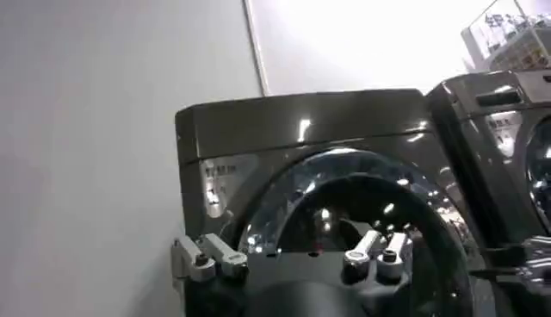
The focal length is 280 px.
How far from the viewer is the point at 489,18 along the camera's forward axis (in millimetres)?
2275

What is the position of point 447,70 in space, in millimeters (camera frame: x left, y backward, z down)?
(-1275, -2071, -651)

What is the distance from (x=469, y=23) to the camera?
7.593 feet

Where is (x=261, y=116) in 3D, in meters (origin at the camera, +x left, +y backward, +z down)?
(0.028, -0.641, -0.095)

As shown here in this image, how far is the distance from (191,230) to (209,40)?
55.99 inches

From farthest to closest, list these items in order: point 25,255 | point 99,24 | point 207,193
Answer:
point 99,24 > point 25,255 > point 207,193

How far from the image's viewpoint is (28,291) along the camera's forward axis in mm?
1078

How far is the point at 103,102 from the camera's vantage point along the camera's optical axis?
4.617 ft

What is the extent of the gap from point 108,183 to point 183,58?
0.789 metres

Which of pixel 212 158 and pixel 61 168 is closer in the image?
pixel 212 158

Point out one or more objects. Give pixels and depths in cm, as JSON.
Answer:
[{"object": "door", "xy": [362, 202], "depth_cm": 65.1}]

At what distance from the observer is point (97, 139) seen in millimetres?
1337

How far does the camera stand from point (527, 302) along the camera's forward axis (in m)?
0.635

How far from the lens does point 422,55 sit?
6.752 ft

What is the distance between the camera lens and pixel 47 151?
127.0 cm

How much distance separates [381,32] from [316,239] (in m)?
1.929

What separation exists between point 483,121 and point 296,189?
58.8 centimetres
